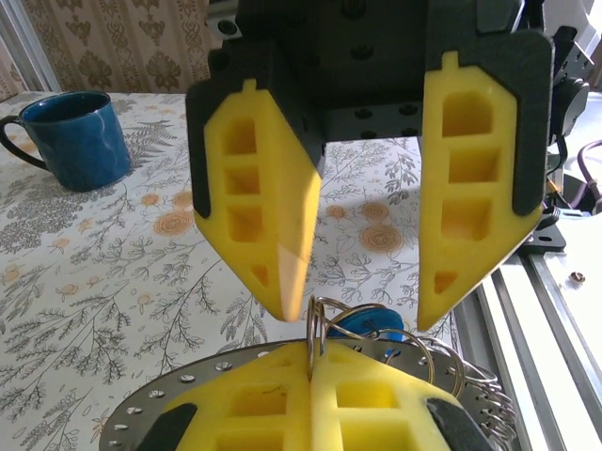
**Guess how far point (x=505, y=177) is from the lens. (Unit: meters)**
Roughly 0.081 m.

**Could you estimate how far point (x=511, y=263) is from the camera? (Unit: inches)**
Point (x=511, y=263) sits about 12.2 in away.

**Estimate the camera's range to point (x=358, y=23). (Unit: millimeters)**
Maybe 98 mm.

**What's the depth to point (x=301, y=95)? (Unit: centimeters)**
It's 12.3 cm away.

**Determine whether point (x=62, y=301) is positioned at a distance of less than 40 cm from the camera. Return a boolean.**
True

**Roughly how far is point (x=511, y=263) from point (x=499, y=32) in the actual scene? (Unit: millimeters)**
roughly 276 mm

